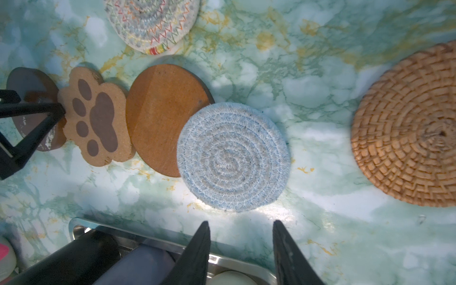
The distance separating the grey-blue coaster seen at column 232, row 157 from the fingertips is 6.4 cm.
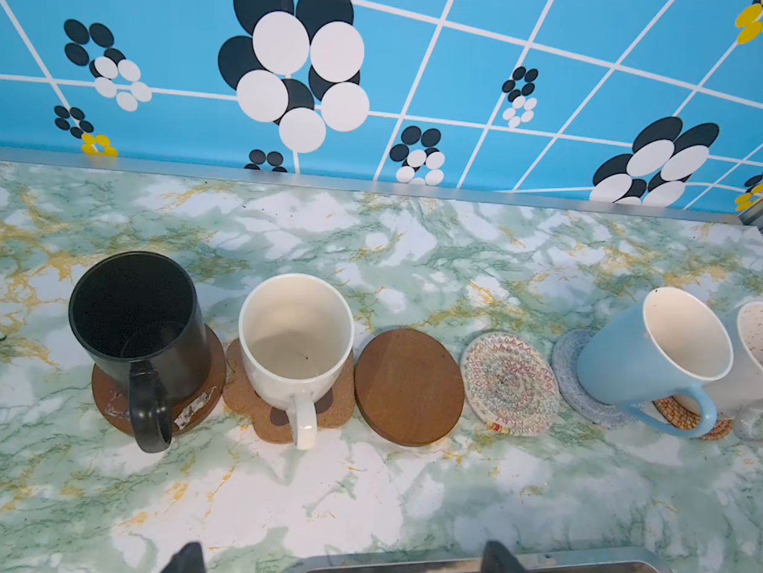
The distance separating the bare brown disc from the fingertips is 30.9 cm.
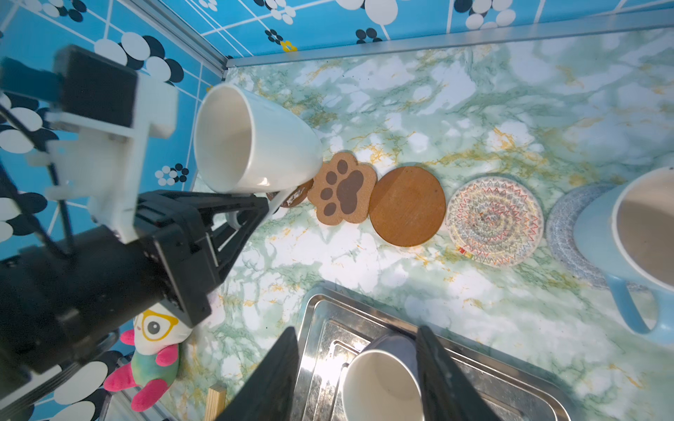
The distance separating the paw-print coaster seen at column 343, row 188 from the fingertips is 30.4 cm.
